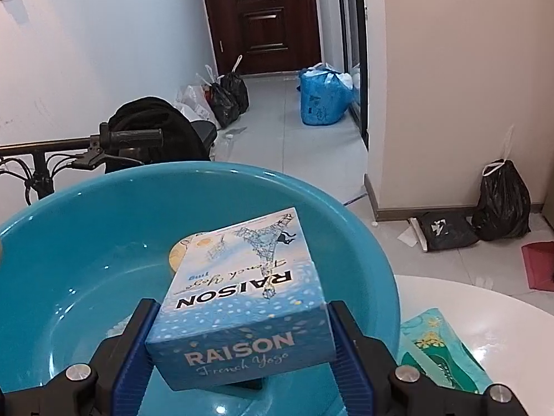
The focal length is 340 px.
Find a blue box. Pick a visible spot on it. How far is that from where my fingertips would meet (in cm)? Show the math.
Where the fingertips would meet: pixel (241, 312), depth ≈ 12.9 cm
Blue box: pixel (245, 297), depth ≈ 10.2 cm
Ahead = object depth − fingertip depth = 10.2 − 12.9 = -2.7 cm
Right of the fingertips ≈ 0.1 cm
Down from the fingertips ≈ -1.2 cm
Straight-line distance = √(ahead² + right² + down²) = √((-2.7)² + 0.1² + (-1.2)²) = 3.0 cm
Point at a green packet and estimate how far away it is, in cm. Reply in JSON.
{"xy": [440, 352], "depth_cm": 19.0}
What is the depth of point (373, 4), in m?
1.036
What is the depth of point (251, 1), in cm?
315.3
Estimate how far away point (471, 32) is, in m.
0.885
